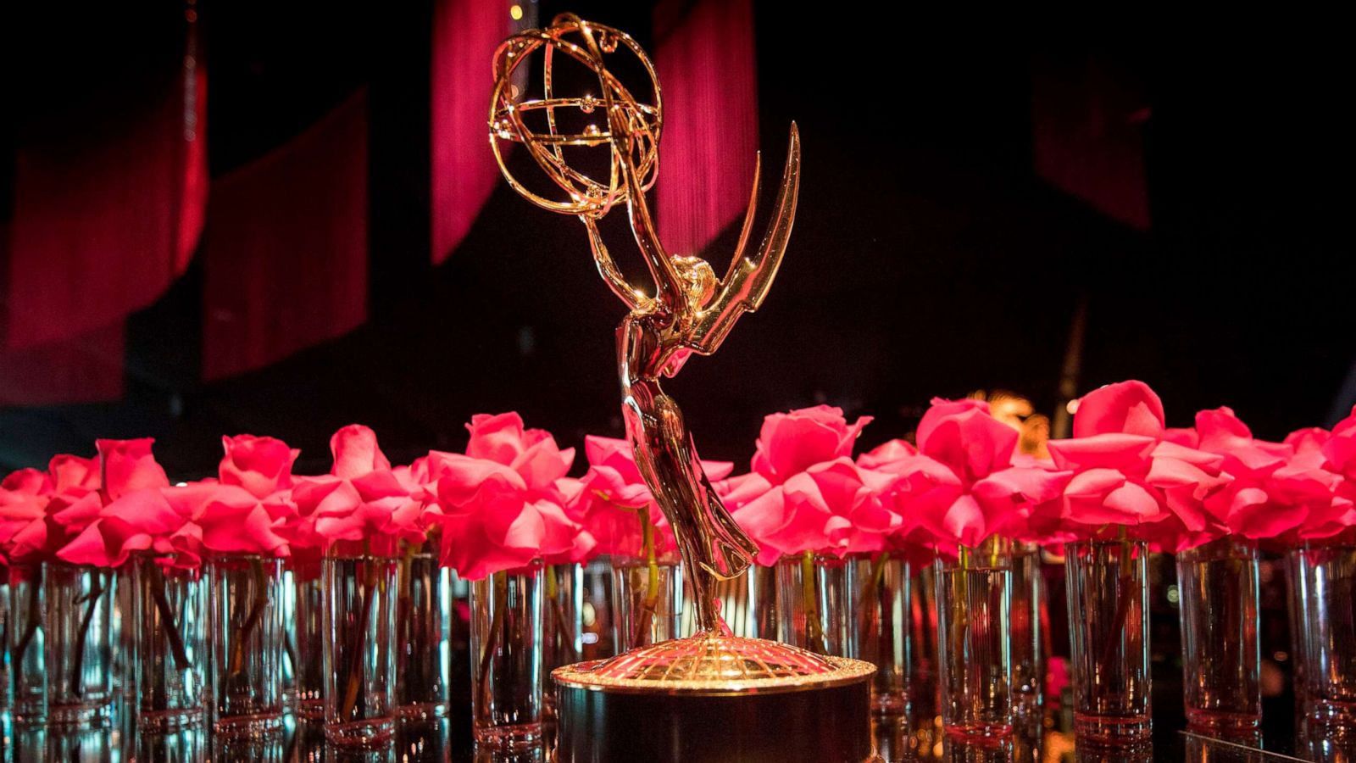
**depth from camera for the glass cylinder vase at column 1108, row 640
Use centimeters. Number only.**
112.2

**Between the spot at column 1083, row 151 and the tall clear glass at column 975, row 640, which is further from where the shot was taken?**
spot at column 1083, row 151

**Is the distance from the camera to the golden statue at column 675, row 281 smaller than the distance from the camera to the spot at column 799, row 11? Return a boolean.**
true

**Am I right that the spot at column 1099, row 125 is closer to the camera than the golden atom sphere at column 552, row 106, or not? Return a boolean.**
false

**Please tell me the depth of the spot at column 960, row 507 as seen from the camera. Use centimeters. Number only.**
109.1

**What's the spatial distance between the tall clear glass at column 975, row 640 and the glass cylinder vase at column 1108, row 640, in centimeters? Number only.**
7.9

